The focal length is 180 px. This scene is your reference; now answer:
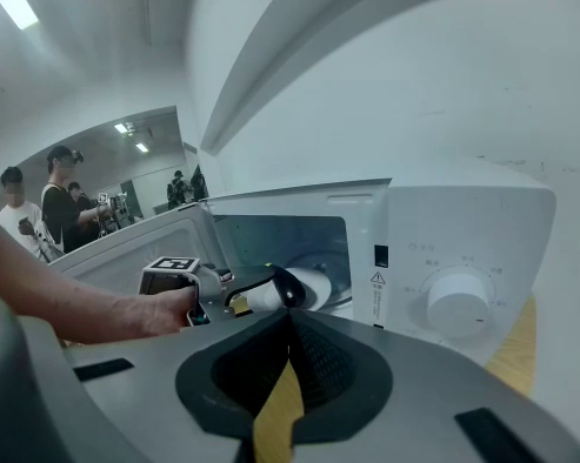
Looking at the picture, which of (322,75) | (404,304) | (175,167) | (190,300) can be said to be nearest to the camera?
(404,304)

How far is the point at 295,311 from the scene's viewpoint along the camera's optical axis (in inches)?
4.04

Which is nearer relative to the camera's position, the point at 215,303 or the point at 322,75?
the point at 215,303

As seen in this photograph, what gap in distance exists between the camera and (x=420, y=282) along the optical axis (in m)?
0.098

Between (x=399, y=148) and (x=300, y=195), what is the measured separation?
346mm

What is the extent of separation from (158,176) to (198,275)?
4666 millimetres

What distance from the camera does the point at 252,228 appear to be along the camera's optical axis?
43.9cm

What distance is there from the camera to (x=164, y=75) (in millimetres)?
1573

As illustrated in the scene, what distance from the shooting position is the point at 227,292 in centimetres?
21.8

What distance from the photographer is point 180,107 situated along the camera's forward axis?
182.0 cm

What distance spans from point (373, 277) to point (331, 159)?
0.494 metres

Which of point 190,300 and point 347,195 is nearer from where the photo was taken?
point 347,195

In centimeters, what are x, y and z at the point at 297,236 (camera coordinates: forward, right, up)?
(56.0, 2.2, -1.7)

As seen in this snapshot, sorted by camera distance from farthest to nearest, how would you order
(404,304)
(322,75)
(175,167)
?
(175,167)
(322,75)
(404,304)

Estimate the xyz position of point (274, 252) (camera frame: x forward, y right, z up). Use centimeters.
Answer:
(50.4, -4.4, -5.9)

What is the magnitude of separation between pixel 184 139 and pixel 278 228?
7.652 feet

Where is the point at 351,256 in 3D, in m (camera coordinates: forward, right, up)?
(0.168, 0.060, -0.025)

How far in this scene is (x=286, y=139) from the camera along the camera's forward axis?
0.725 m

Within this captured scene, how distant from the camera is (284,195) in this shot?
191 mm

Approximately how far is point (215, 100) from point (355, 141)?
36.74 inches

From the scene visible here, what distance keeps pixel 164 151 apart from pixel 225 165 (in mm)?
3075

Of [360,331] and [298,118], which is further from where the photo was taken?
[298,118]

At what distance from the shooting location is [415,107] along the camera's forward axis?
0.928 ft
